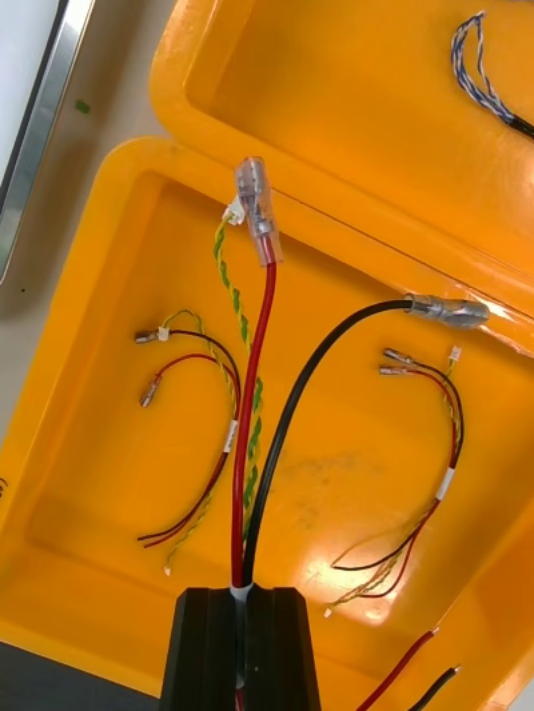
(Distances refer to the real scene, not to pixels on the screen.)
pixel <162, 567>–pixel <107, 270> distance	22.8 cm
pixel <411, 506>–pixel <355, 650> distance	13.1 cm
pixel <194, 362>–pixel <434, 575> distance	23.1 cm
